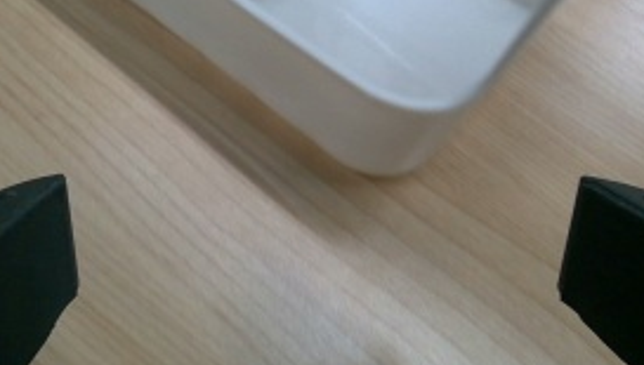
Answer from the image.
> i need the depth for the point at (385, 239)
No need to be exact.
6 in
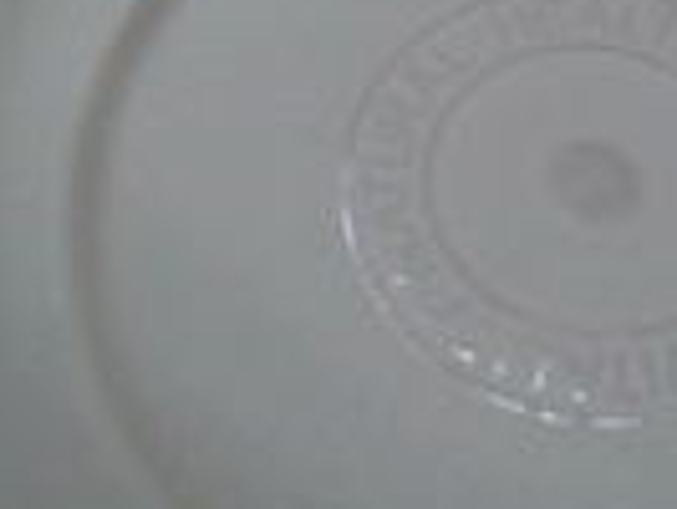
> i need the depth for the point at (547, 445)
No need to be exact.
3 in
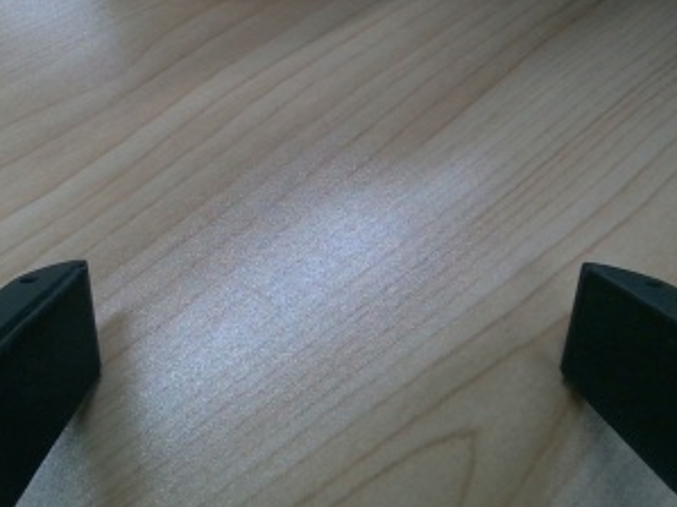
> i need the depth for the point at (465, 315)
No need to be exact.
4 in
